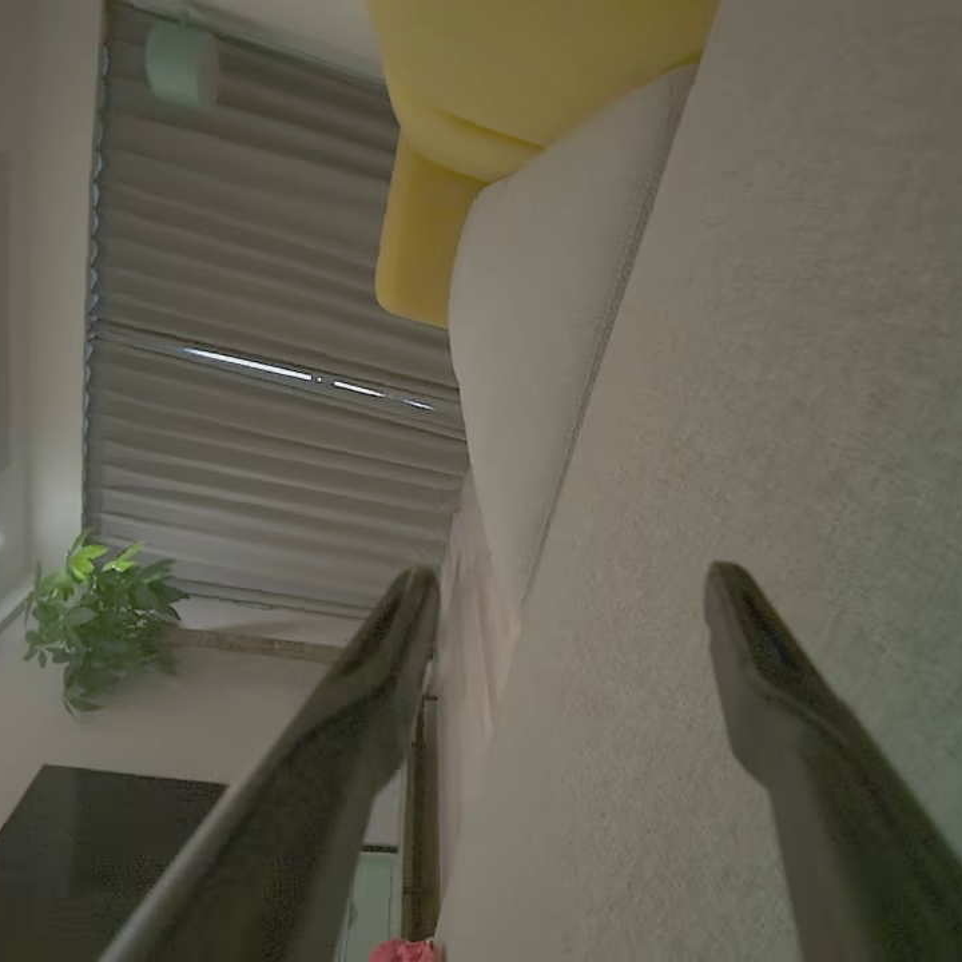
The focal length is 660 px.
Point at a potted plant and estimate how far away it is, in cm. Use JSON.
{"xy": [100, 605], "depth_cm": 298.2}
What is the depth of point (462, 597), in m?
3.098
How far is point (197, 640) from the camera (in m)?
3.335
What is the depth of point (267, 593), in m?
4.013
